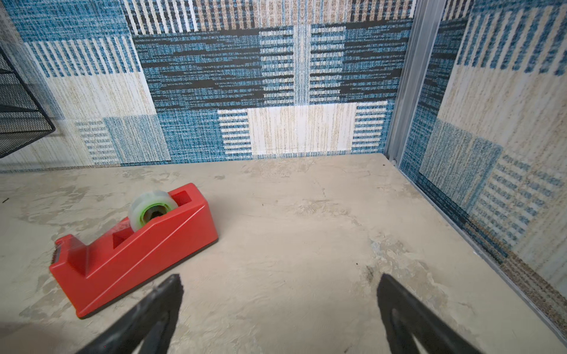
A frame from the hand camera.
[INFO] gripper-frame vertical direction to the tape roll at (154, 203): down
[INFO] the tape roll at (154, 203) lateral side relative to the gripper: left
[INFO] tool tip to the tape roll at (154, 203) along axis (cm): 12.8
